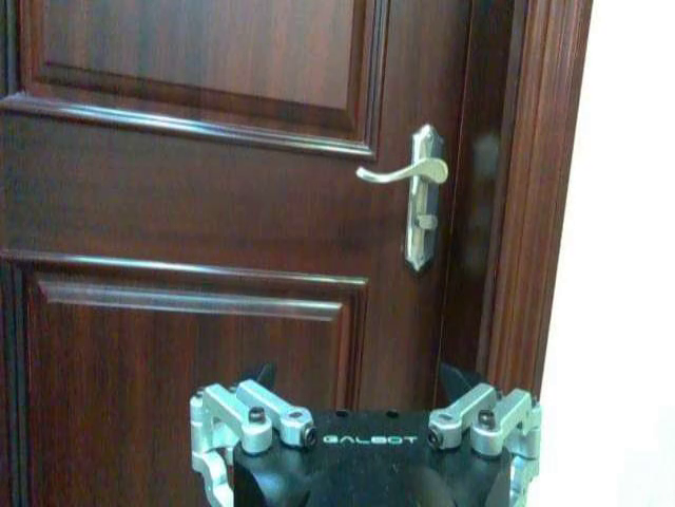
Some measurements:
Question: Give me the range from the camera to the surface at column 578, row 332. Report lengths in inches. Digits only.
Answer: 16.3

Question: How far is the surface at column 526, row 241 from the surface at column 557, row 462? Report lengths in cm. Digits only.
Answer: 22.2

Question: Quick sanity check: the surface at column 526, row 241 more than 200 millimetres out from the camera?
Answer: yes

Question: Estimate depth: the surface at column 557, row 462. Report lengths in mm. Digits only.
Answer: 425

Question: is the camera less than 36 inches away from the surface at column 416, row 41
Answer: yes

